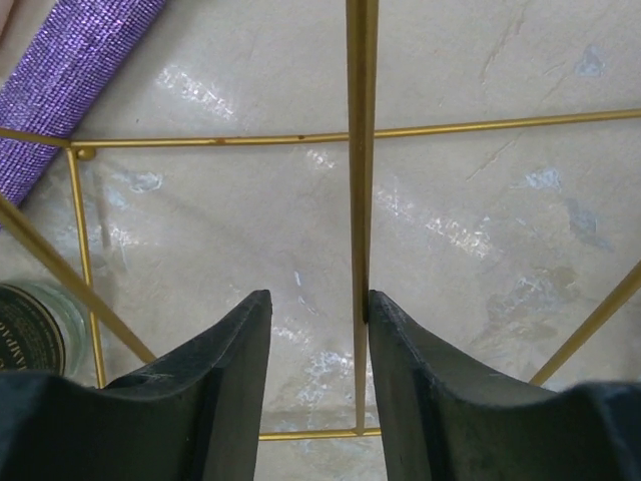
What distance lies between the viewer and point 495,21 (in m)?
0.25

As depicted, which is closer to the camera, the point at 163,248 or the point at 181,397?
the point at 181,397

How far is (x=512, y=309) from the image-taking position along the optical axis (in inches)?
10.76

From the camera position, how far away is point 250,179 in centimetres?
27.1

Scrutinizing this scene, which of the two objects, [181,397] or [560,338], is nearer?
[181,397]

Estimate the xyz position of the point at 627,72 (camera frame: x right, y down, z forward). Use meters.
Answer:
(0.178, -0.097, 0.250)

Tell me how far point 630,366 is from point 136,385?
0.31m

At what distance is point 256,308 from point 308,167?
15.8cm

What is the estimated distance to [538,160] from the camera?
0.852 ft

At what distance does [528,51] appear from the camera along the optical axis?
252 mm

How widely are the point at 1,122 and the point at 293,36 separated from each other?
0.17m

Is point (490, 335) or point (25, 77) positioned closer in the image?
point (25, 77)

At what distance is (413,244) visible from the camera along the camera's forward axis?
0.889ft

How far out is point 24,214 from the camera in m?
0.28

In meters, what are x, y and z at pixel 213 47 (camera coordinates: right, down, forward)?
(-0.064, -0.115, 0.261)

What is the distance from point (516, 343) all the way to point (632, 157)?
5.18 inches

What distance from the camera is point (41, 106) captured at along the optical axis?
0.779ft
